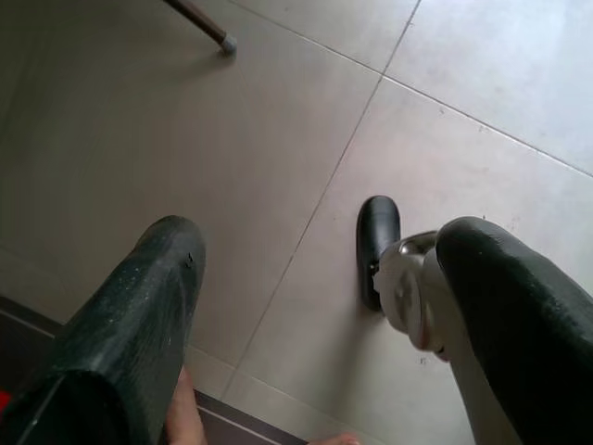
Distance from camera: which is greater, the spot at pixel (507, 265) or the spot at pixel (317, 79)?
Seen from the camera, of the spot at pixel (507, 265) and the spot at pixel (317, 79) the further one is the spot at pixel (317, 79).

Please tell me the depth of the spot at pixel (275, 428) as seen from the camera. Give it in inches.
The spot at pixel (275, 428) lies at roughly 28.1 inches from the camera.

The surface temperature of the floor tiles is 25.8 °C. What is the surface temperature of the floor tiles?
25.8 °C

how far apart the spot at pixel (258, 375) and the table leg at (223, 39)
Give it in inches.
The estimated distance from the table leg at (223, 39) to the spot at pixel (258, 375) is 24.2 inches.

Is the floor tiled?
Yes, the floor is tiled.

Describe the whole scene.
The camera looks down past two dark gripper fingers at a floor of large grey tiles with thin seams. Near the right finger are a black, rounded object and a pale, shiny part, and the end of a brown leg or stick shows at the top. Some skin and a bit of red can be seen along the bottom edge, and the light is brighter towards the upper right.

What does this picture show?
It is a view looking down at a grey tiled floor, with two dark gripper fingers reaching in from the lower corners and a black, rounded object between them.

Estimate depth: the table leg at (223, 39). Give it in inches.
From the viewpoint of this photo, the table leg at (223, 39) is 25.0 inches away.

